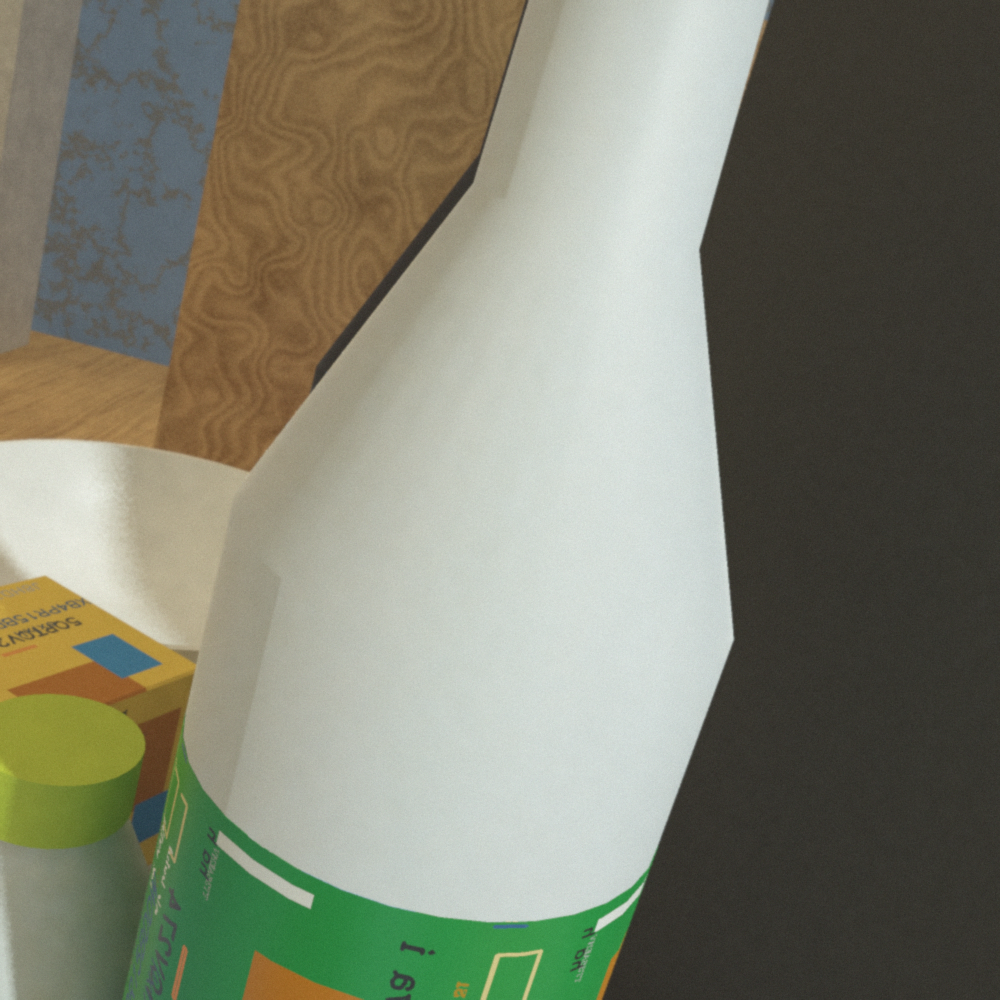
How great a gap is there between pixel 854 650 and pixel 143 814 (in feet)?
0.681

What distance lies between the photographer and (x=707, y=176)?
6.15 inches

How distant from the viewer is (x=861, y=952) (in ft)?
0.984

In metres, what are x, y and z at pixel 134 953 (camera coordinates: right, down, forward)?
(-0.058, 0.072, 0.194)

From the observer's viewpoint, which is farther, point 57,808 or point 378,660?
point 57,808

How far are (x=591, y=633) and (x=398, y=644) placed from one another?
24mm

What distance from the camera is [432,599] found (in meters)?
0.147

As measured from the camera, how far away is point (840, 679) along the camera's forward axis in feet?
1.028

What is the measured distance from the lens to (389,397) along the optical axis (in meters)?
0.154

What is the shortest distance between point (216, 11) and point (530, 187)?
365.7cm

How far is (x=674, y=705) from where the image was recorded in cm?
16.0

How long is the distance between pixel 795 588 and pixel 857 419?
48 mm

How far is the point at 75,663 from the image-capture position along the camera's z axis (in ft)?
1.110

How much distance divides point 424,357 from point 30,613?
0.807ft

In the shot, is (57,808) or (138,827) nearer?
(57,808)

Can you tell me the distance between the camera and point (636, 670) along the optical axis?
153 millimetres

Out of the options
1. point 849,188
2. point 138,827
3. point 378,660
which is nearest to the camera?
point 378,660

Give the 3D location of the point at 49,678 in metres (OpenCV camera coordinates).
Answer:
(-0.121, 0.048, 0.328)

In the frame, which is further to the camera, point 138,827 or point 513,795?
point 138,827

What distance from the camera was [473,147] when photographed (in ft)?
2.531

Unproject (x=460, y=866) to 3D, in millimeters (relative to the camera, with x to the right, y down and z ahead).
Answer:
(-5, 47, 155)

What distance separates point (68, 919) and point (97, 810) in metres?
0.020

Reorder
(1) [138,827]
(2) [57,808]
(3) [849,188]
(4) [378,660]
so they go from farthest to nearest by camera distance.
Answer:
(1) [138,827] → (3) [849,188] → (2) [57,808] → (4) [378,660]
